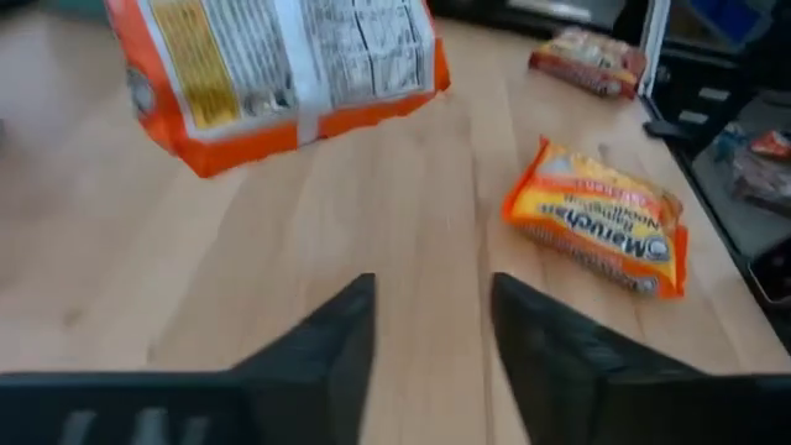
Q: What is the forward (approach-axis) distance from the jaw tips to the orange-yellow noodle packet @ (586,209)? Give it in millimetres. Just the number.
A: 193
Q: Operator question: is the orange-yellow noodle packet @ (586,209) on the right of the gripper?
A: yes
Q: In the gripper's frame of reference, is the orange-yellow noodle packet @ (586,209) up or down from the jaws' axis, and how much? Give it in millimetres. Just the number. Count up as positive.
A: -36
